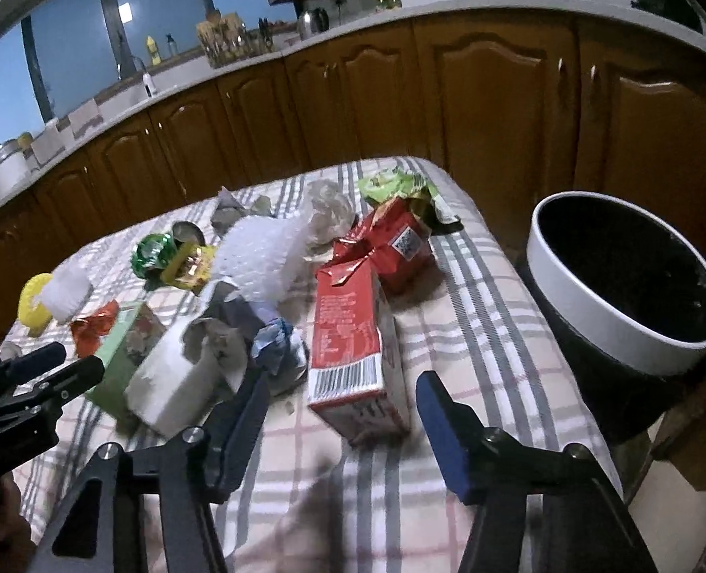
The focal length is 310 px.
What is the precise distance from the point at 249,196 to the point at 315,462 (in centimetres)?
39.5

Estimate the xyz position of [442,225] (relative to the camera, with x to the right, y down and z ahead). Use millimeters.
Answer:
(73, -51, 244)

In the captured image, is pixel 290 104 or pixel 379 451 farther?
pixel 290 104

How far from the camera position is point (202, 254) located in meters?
0.241

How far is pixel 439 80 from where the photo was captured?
0.626 m

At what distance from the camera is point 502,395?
13.0 centimetres

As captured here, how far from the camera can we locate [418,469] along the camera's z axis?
0.382 feet

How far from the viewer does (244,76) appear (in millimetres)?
1090

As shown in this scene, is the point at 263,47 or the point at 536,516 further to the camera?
the point at 263,47

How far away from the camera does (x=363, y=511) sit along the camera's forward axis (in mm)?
107

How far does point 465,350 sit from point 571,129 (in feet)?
1.881

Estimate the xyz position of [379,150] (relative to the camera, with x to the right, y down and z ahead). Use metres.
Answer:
(0.096, -0.481, 1.010)

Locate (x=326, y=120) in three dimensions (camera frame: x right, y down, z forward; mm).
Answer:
(-106, -700, 1162)

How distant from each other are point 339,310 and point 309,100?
133.5 cm

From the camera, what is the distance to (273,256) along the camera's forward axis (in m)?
0.209

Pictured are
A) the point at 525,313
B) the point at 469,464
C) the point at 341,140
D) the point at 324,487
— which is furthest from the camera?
the point at 341,140

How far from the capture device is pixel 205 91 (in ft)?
3.388

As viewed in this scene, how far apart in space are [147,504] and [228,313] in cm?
13.0

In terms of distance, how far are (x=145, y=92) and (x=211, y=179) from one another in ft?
2.474

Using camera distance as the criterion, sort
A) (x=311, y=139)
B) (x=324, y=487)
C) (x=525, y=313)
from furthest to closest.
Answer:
(x=311, y=139), (x=525, y=313), (x=324, y=487)

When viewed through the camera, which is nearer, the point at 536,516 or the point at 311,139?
the point at 536,516

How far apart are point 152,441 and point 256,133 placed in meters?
1.421

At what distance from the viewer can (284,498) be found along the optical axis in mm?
118
